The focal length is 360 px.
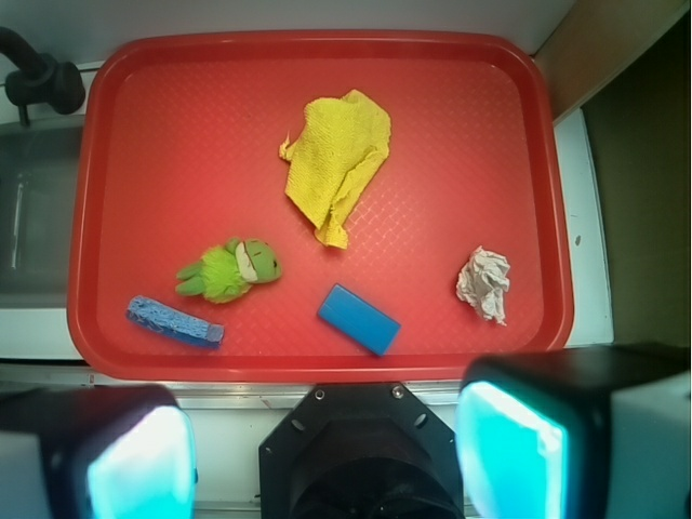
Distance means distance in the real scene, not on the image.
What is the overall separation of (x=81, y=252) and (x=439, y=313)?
0.970ft

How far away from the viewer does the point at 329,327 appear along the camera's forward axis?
0.941 feet

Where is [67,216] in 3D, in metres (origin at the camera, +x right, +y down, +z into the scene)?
(-0.226, -0.042, 0.295)

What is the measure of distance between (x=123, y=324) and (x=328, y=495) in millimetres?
209

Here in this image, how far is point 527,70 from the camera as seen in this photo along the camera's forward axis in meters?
0.311

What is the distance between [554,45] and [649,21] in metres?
0.113

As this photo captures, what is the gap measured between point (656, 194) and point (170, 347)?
0.402 metres

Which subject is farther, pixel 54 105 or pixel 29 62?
pixel 54 105

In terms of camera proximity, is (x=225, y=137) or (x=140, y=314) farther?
(x=225, y=137)

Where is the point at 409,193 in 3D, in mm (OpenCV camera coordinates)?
(69, -61, 305)

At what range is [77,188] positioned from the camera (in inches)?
11.21

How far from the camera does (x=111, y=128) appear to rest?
0.995 feet

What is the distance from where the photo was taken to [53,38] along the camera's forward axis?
290 millimetres

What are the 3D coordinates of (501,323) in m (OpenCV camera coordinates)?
(0.139, 0.048, 0.284)

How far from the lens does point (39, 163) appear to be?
0.300 metres

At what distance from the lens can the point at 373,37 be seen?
310 millimetres

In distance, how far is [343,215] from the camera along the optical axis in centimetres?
28.7

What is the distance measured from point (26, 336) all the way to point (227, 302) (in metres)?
0.179

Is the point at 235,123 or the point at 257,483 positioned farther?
the point at 235,123

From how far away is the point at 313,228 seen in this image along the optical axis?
29.7 centimetres

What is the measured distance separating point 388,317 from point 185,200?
0.193 meters
